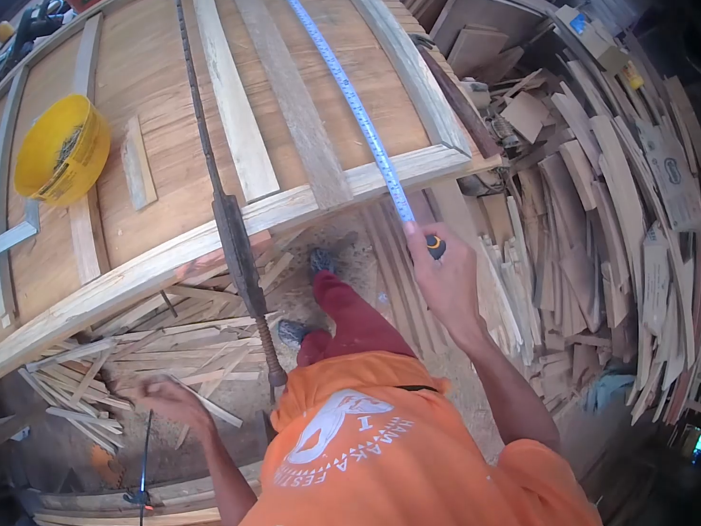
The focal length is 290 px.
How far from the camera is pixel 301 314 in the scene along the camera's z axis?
1.44 metres

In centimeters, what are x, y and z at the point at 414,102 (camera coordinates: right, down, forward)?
(11.3, -27.6, 44.2)

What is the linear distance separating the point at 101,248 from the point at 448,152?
553 millimetres

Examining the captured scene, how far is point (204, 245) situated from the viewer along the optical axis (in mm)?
333

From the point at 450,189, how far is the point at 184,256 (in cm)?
119.1

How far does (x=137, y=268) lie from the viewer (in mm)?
312

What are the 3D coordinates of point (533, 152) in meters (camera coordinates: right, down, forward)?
(1.119, -0.682, 1.431)

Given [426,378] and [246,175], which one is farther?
[426,378]

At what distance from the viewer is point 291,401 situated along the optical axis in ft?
1.51

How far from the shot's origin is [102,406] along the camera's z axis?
44.24 inches

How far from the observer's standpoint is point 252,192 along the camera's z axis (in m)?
0.36

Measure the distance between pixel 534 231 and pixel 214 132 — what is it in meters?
1.78

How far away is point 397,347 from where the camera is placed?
0.60 m

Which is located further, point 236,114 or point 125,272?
point 236,114

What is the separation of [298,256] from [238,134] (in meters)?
1.14

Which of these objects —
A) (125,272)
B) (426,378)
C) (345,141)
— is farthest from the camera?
(426,378)

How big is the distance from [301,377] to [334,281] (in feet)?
2.47

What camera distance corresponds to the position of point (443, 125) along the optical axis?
1.363 ft

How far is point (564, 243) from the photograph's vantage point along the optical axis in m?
1.27

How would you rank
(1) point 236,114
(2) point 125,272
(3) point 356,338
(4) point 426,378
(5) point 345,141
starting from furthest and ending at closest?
(3) point 356,338 > (4) point 426,378 > (5) point 345,141 > (1) point 236,114 > (2) point 125,272

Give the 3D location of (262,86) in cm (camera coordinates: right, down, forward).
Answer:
(-13.8, -29.4, 40.3)

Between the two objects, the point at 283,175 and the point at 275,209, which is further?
the point at 283,175

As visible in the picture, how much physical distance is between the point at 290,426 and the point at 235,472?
0.16 m
